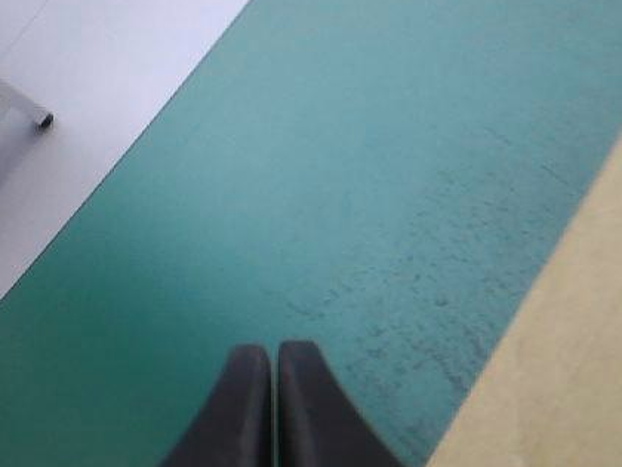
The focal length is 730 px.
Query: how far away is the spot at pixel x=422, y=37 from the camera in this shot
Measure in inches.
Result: 23.8 inches
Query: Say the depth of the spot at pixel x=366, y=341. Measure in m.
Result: 0.525 metres
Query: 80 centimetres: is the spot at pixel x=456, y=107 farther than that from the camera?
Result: nope
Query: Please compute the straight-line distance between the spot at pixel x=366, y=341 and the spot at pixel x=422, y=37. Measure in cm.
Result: 25.7 centimetres
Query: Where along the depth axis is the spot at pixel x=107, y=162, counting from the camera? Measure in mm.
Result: 1970 millimetres
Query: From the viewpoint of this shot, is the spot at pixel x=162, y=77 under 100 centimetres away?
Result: nope
